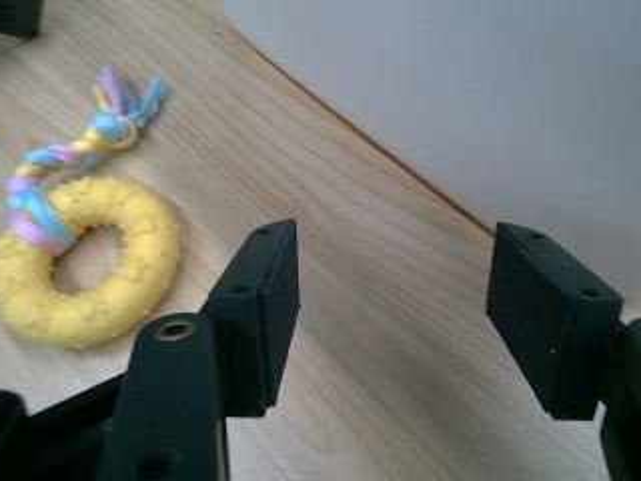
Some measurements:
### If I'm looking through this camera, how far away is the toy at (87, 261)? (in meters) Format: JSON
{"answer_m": 0.188}

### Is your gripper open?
Yes, it's open.

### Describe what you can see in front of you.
I see a light wood-grain surface with a bumpy yellow ring on the left, which has a braided pastel cord tied to it. A plain pale surface fills the upper right, and a dark object just shows in the top left corner. My two black gripper fingers are open in the foreground, with nothing between them.

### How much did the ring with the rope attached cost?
I can't tell its price from what I see.

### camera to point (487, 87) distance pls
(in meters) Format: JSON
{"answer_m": 0.124}

